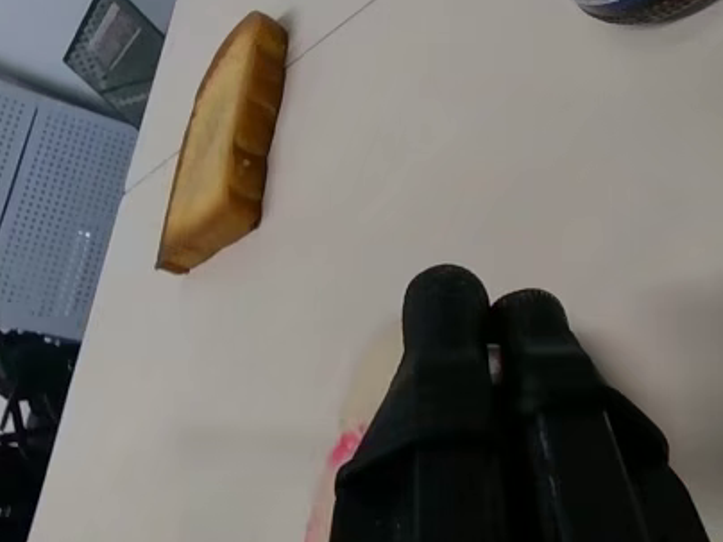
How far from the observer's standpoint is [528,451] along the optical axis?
0.215 feet

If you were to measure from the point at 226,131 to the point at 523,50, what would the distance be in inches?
8.38

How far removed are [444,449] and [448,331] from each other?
0.074 ft

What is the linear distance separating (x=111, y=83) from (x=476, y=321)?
4.025 feet

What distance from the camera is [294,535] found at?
238mm

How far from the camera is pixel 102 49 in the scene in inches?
43.48

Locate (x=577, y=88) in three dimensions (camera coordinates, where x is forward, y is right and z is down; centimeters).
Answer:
(17.6, 5.5, -4.7)

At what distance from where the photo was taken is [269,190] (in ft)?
1.15

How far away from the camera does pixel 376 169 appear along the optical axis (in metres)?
0.26

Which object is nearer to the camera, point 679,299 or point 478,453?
point 478,453

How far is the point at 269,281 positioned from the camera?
1.050 ft

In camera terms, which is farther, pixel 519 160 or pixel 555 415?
pixel 519 160

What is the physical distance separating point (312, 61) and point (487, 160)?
0.579ft

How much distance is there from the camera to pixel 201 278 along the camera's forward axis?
0.41m

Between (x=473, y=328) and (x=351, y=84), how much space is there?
0.764 feet

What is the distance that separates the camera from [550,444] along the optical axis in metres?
0.06

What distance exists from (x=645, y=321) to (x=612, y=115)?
0.05 meters

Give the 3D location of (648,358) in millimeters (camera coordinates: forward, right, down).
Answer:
(135, 57, 17)

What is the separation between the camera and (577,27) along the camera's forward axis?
0.598 feet

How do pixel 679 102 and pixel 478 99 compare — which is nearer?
pixel 679 102

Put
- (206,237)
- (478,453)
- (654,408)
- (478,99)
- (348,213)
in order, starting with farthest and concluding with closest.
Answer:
(206,237) > (348,213) > (478,99) > (654,408) > (478,453)

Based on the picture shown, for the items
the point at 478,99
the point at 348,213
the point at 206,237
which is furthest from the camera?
the point at 206,237

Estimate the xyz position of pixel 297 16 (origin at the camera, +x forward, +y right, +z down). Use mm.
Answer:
(388, -34, -139)
